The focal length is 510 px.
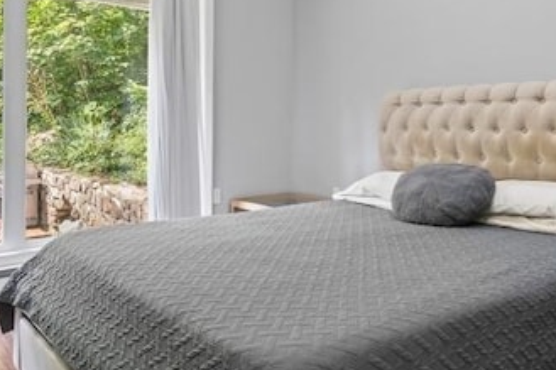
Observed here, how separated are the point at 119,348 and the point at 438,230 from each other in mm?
1356

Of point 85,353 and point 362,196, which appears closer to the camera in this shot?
point 85,353

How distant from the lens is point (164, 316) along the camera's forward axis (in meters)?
1.31

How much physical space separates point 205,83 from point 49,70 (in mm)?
1030

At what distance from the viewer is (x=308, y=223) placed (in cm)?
232

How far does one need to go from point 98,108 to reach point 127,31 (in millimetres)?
577

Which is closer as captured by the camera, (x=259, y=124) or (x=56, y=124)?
(x=56, y=124)

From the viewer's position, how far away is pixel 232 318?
1.23m

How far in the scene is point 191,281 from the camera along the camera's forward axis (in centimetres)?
150

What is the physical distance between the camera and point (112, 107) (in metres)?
3.57

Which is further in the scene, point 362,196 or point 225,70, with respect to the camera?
point 225,70

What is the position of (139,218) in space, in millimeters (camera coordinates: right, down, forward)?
(-950, 214, 3711)

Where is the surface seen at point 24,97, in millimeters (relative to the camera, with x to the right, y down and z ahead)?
(-1494, -536, 3122)

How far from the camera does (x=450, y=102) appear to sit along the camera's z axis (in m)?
2.92

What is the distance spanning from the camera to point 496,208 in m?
2.29

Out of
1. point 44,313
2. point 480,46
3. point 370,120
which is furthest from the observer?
point 370,120

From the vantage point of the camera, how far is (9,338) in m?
2.61

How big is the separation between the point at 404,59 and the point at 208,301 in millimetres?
2490

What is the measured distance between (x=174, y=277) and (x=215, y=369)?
0.47 metres

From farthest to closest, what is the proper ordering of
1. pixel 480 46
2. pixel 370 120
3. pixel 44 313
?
1. pixel 370 120
2. pixel 480 46
3. pixel 44 313

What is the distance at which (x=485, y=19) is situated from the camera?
2.82 meters

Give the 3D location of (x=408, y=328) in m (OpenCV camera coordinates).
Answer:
(0.29, 0.31, 1.17)

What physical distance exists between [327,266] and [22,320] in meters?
1.19
